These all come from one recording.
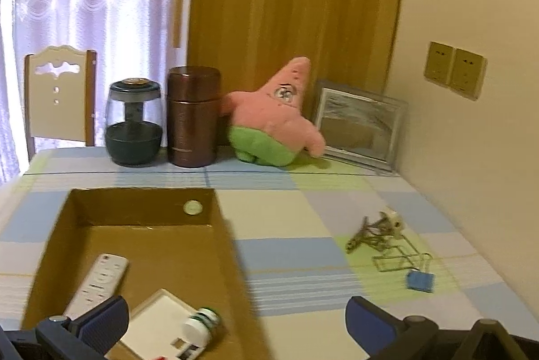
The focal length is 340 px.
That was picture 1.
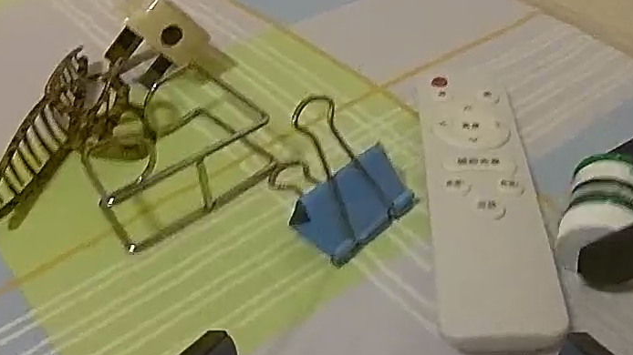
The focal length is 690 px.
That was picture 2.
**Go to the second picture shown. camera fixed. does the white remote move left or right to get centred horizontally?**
left

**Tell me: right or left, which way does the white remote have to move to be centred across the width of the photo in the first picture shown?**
right

